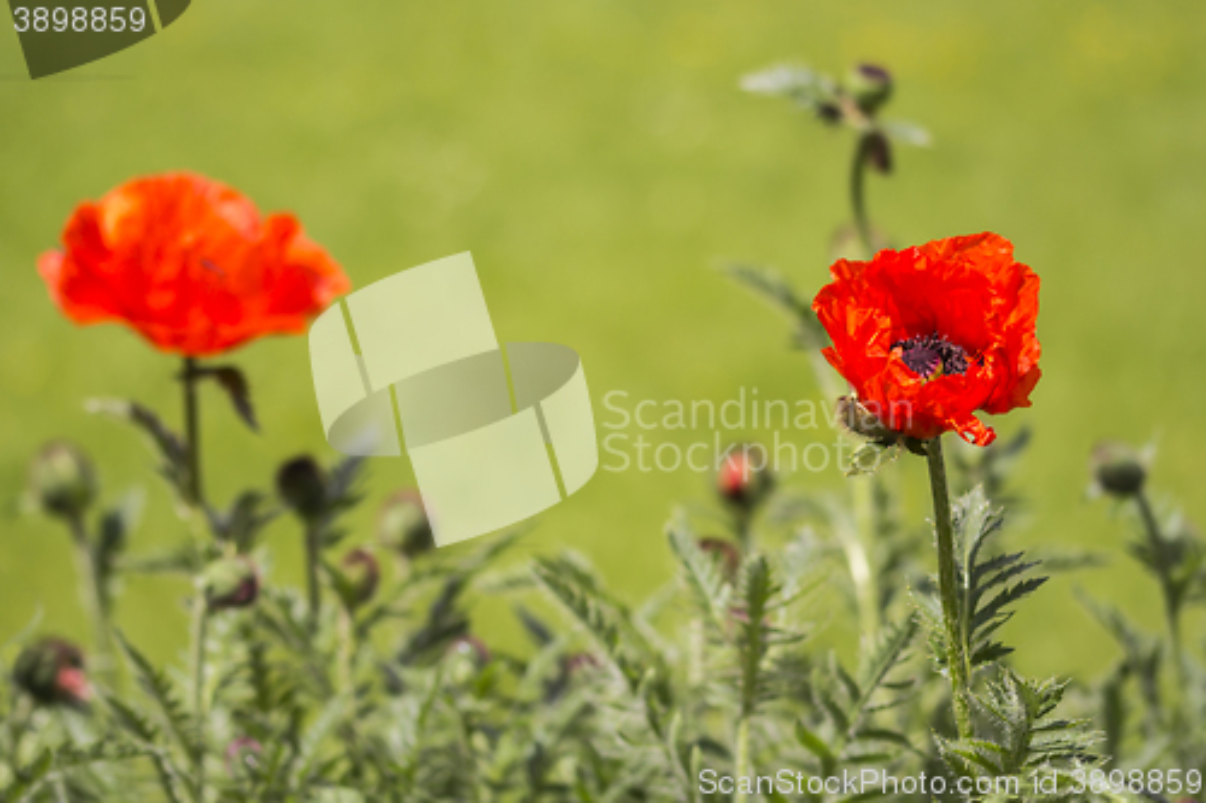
> Which is the closer of the two, the poppy bud on stem at <71, 505> or the red poppy flower at <189, 266>? Reply in plain English.
The red poppy flower is in front.
> What distance is the spot at pixel <1113, 473> from the camera at in m? Reply in plain English.
The depth is 0.744 metres.
> Give me the depth of the spot at pixel <206, 271>. (in m) Reply in plain English.
Its depth is about 0.697 metres.
